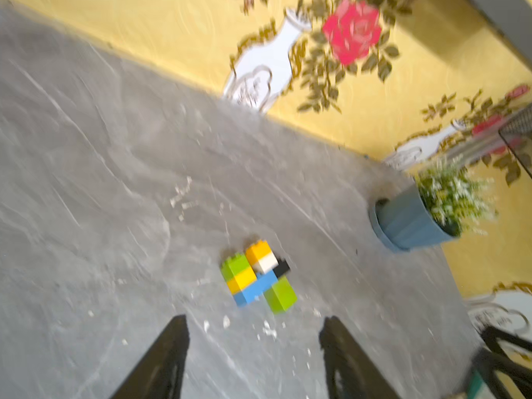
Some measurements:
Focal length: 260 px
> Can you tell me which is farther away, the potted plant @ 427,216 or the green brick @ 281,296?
the potted plant
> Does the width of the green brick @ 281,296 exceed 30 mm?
yes
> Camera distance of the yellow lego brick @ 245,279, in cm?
37.8 cm
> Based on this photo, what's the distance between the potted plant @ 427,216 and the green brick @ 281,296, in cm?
35.1 cm
